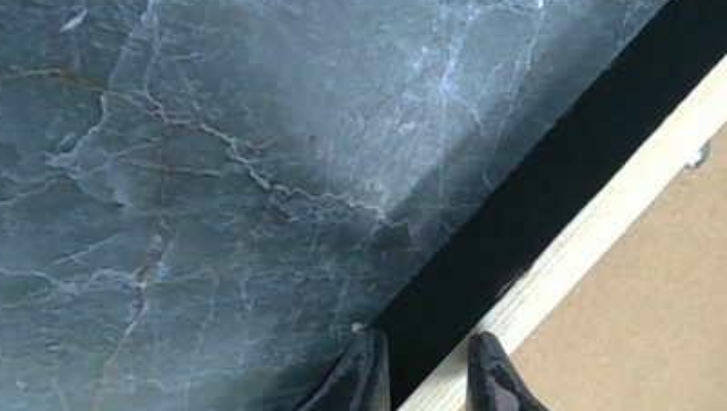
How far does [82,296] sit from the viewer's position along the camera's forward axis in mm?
127

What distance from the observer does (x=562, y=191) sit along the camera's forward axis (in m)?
0.15

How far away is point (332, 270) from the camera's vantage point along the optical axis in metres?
0.15

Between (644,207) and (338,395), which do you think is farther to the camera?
(644,207)

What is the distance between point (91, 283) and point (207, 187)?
2.4 centimetres

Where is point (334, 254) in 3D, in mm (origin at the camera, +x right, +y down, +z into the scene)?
(-5, 9, 147)

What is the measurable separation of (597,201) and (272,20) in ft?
0.23

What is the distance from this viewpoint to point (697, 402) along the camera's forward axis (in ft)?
0.75

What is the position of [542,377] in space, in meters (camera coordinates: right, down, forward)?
(0.043, 0.041, 0.180)

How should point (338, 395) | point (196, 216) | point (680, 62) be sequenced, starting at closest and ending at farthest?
point (338, 395), point (196, 216), point (680, 62)

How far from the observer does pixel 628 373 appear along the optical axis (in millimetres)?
199

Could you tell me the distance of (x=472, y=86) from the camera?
0.471 ft

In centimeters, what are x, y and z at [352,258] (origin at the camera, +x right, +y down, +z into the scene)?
(-0.2, 1.0, 14.9)

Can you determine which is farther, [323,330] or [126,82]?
[323,330]

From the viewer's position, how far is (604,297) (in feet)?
0.58

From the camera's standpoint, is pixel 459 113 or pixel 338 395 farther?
pixel 459 113

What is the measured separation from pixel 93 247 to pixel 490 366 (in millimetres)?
64

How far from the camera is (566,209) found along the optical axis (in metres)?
0.15

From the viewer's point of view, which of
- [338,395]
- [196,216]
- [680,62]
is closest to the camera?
[338,395]

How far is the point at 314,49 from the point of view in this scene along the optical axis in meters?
0.13

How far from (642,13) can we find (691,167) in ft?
0.12

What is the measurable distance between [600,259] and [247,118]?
87 millimetres
